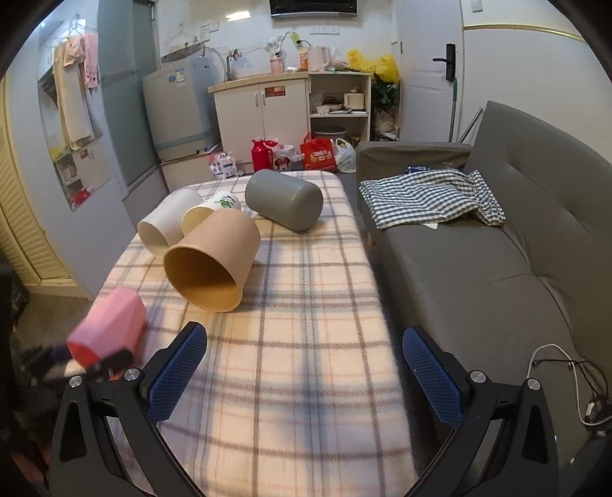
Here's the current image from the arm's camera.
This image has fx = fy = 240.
What's farther from the viewpoint: the surface at (118, 234) or the surface at (322, 62)? -> The surface at (322, 62).
I'd like to know the distance between the surface at (322, 62) and the surface at (433, 188). -> Around 55.9 inches.
Is the camera more than 100 inches away from the surface at (216, 166)? Reply YES or NO. -> NO.
Not the pixel distance, the real one: how far is the surface at (397, 180) from the surface at (133, 319)? -> Around 35.0 inches.
Need the camera-distance difference: the surface at (397, 180) minus the surface at (133, 319). -> Around 24.7 inches.
